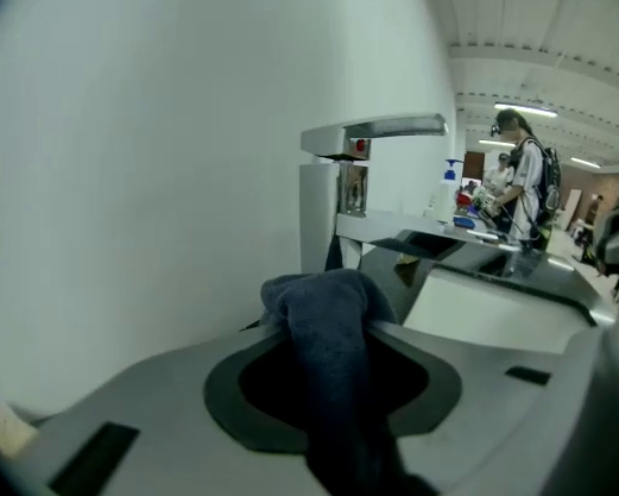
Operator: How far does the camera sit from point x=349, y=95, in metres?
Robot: 0.211 m
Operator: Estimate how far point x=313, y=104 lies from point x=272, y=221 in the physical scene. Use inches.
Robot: 5.8 in
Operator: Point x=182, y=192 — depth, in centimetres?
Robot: 11.5 cm
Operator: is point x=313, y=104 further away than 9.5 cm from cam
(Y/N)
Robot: Y
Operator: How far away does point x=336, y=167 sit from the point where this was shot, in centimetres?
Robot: 10.8 cm
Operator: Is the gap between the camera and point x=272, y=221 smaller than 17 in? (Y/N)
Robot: Y
